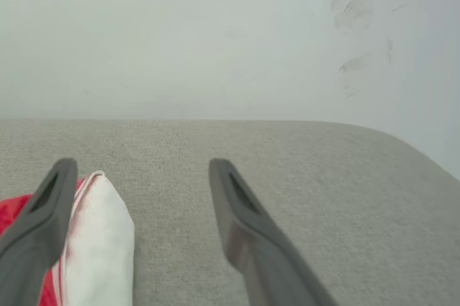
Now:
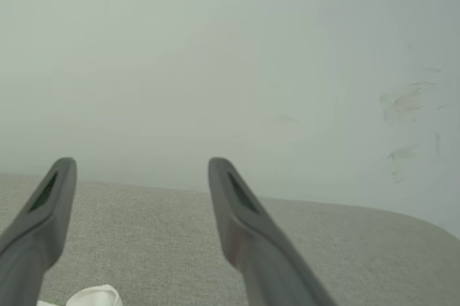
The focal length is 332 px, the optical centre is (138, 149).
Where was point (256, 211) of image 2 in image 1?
on the gripper
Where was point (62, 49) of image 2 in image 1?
out of view
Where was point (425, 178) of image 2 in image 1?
[376, 89]
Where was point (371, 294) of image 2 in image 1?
[320, 207]
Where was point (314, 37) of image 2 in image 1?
out of view
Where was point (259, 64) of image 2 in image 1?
out of view
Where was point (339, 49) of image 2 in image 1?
out of view
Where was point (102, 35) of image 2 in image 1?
out of view
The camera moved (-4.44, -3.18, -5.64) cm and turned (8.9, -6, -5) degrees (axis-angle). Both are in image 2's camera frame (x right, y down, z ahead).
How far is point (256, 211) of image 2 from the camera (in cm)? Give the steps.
Match in image 1: it moves with the camera, so can't triangulate
Estimated depth ≈ 8.3 cm
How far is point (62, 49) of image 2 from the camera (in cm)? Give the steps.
Match in image 1: out of view, so can't triangulate
Estimated depth ≈ 57.9 cm
